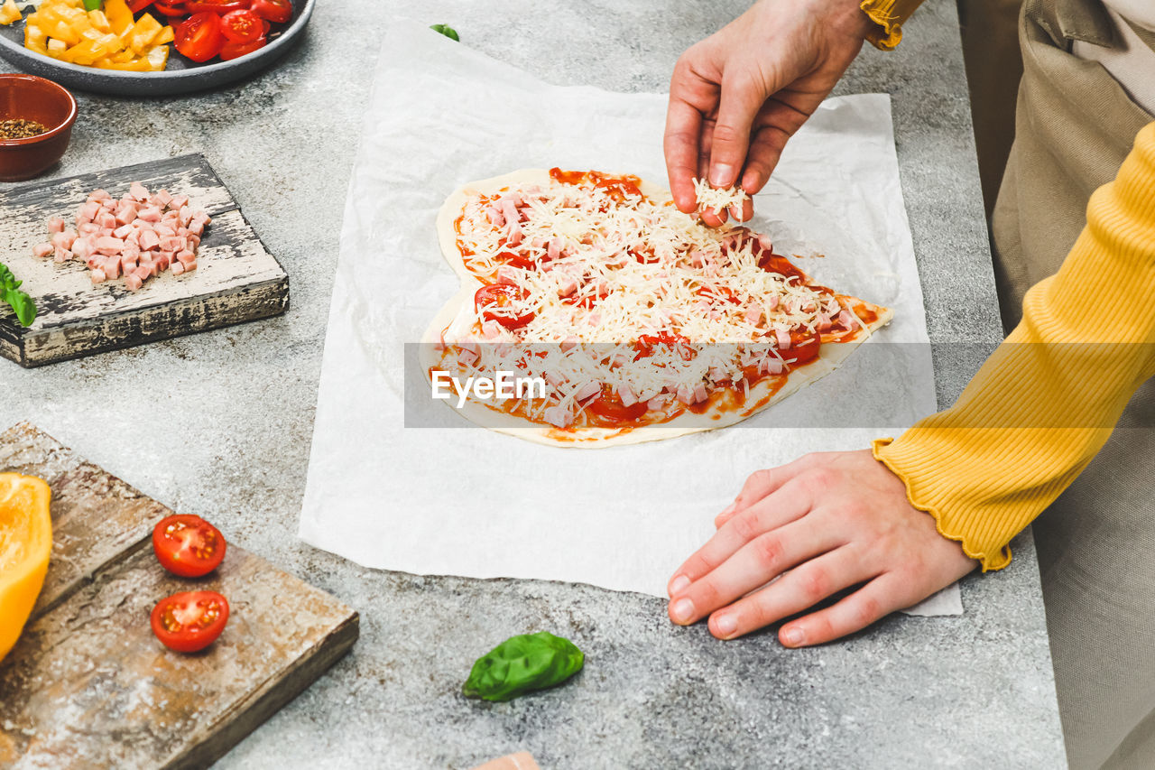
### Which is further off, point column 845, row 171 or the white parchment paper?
Point column 845, row 171

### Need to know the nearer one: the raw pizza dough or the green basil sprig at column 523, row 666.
The green basil sprig

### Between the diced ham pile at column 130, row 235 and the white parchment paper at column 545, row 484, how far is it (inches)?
About 12.1 inches

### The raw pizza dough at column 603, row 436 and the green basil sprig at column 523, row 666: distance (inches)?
About 7.5 inches

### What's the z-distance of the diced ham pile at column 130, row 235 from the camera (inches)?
About 33.8 inches

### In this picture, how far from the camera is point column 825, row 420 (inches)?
About 35.0 inches

